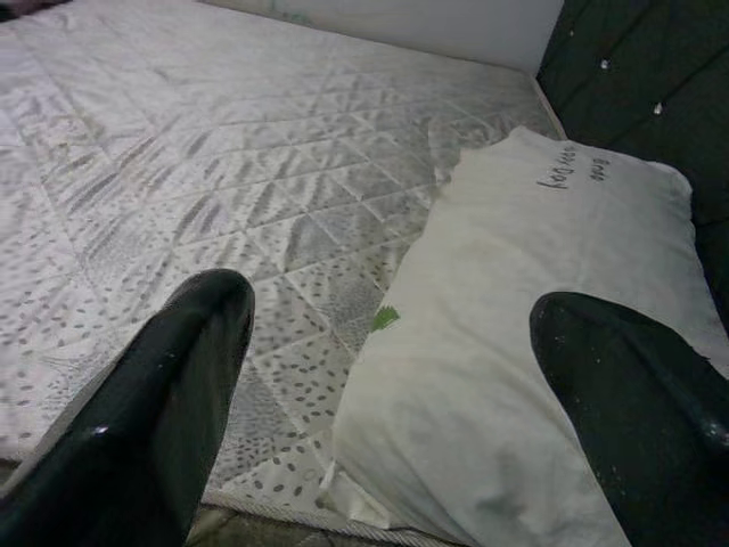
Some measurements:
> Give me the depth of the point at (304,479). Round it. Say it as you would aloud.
Thirty-nine centimetres
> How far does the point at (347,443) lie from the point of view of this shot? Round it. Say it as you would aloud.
Thirty-eight centimetres
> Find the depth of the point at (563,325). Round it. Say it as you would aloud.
Nine centimetres
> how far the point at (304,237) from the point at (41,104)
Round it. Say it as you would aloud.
Fifty-four centimetres
